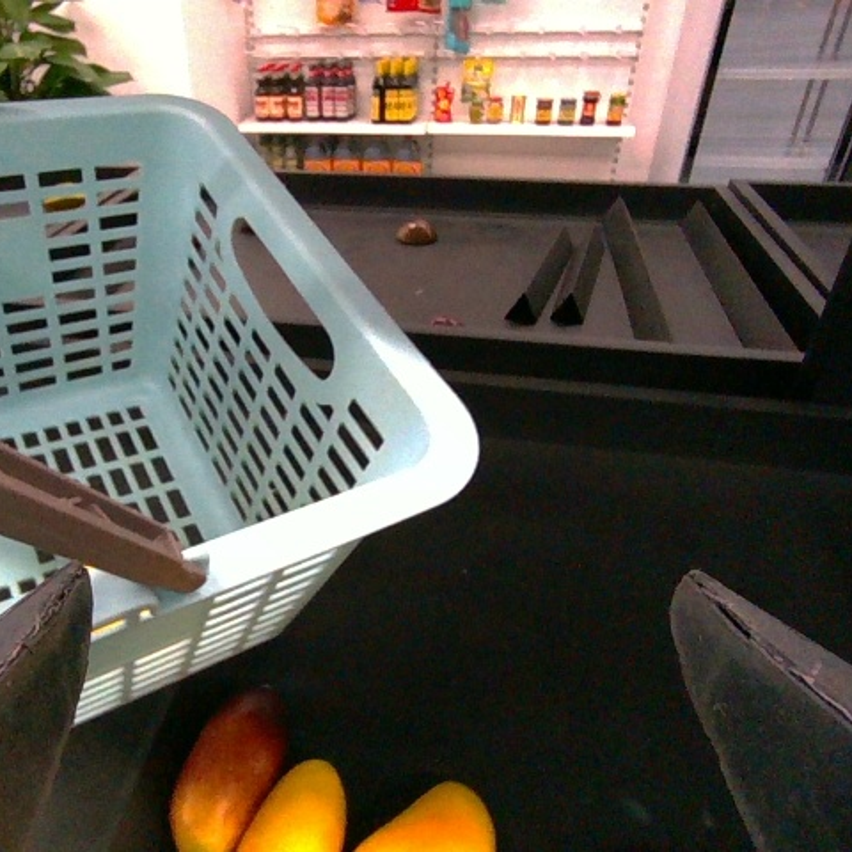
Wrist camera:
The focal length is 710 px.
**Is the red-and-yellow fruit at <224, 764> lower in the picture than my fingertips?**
Yes.

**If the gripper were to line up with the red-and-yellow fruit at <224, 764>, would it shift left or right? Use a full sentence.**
Relative to the gripper, the red-and-yellow fruit at <224, 764> is on the left.

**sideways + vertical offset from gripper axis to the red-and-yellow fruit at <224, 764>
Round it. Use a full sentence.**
Aligning the claw with the red-and-yellow fruit at <224, 764> in the end effector's frame takes 7 centimeters left and 33 centimeters down.

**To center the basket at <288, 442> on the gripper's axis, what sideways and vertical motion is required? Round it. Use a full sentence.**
To line the gripper up with the basket at <288, 442> in its own frame, it should move 3 centimeters left and 13 centimeters down.

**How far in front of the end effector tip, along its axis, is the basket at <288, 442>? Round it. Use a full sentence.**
Along the gripper's pointing direction, the basket at <288, 442> lies ahead of the fingertips by 25 centimeters.

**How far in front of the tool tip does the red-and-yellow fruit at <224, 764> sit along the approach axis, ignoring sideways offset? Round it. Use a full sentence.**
Only counting the approach direction, the red-and-yellow fruit at <224, 764> is forward of the fingertip plane by 20 centimeters.

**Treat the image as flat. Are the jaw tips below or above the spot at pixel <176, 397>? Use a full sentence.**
In the image, the jaw tips are below the spot at pixel <176, 397>.

